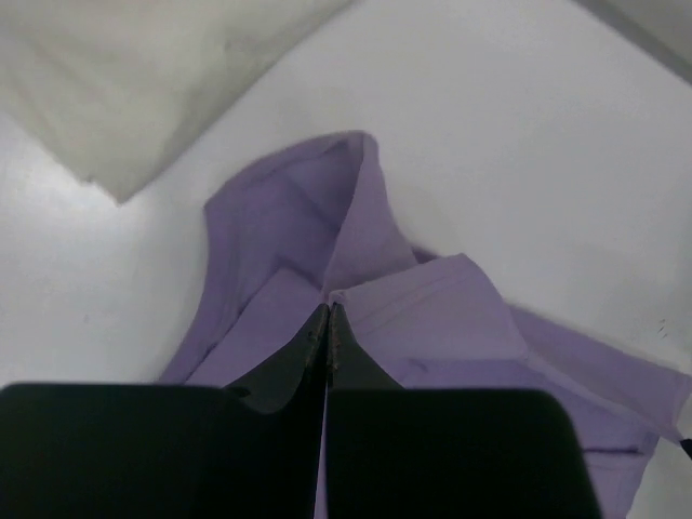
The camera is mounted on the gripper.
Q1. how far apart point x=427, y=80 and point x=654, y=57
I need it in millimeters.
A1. About 320 millimeters

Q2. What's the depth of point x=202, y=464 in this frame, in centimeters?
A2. About 3.1 centimeters

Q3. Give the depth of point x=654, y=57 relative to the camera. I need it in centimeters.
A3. About 49.3 centimeters

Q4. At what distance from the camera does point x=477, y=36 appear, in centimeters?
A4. About 39.4 centimeters

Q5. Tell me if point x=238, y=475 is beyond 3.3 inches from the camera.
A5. Nope

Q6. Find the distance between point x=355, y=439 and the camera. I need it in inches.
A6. About 1.2 inches

